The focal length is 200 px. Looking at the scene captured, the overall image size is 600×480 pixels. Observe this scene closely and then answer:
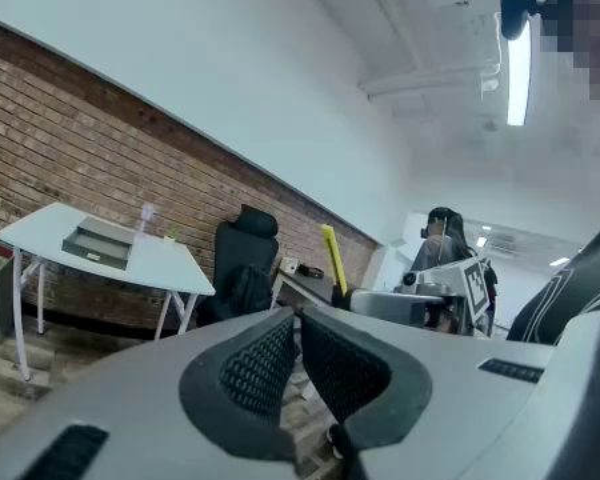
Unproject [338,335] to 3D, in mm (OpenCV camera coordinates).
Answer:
(16, 41, 84)

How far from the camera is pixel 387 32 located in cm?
119.0

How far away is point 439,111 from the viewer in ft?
6.195

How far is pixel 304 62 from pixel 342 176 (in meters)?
1.034

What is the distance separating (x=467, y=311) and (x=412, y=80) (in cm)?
205.8

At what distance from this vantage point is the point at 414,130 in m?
2.384

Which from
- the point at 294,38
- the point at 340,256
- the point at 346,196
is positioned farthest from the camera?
the point at 340,256

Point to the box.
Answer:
(99, 246)

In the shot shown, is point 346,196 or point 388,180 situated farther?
point 388,180

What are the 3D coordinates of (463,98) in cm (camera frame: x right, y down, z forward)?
(185.4, -150.5, 154.2)

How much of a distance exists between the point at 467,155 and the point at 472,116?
0.818 m

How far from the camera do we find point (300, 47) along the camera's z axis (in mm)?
1095

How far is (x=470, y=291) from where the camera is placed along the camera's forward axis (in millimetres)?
176

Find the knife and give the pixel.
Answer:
(332,259)

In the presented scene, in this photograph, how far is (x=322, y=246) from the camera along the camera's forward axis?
2.103 m

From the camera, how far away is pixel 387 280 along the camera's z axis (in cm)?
315.7

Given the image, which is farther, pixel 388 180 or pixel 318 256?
pixel 388 180

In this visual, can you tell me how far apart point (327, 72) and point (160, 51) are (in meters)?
1.275

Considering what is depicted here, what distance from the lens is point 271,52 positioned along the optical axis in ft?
3.222
